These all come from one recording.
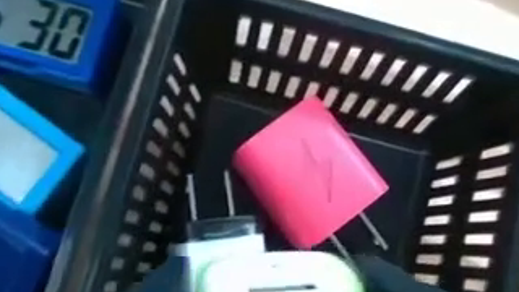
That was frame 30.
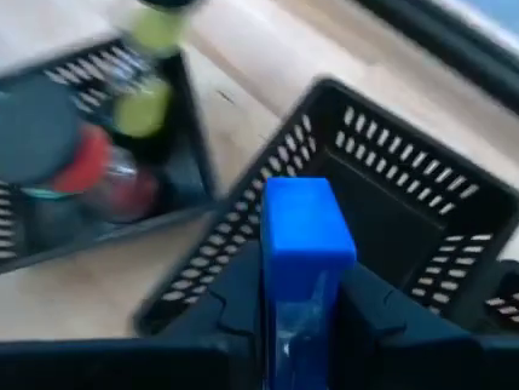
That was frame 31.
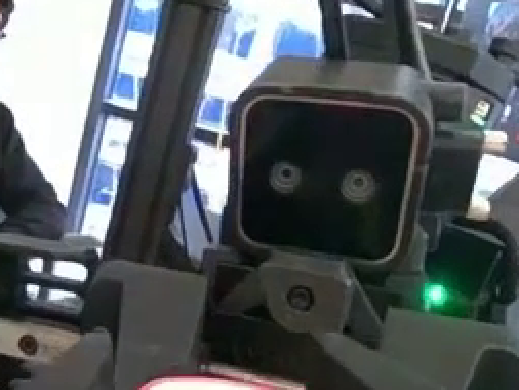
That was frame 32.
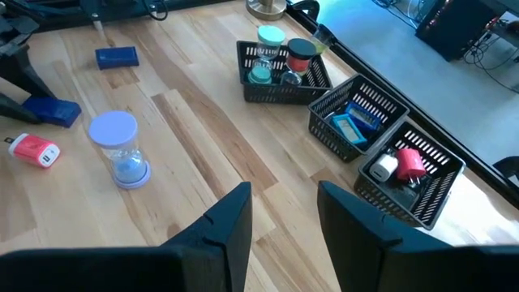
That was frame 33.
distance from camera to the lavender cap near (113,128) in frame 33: 26.3 cm
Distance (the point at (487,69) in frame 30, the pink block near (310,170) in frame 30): 5.9 cm
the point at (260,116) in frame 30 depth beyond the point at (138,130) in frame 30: 5.9 cm
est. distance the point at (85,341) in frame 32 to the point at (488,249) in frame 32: 20.4 cm
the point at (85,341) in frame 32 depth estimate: 9.6 cm
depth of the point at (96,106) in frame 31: 23.9 cm
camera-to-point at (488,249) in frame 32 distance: 26.6 cm
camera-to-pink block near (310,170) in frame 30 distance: 16.1 cm
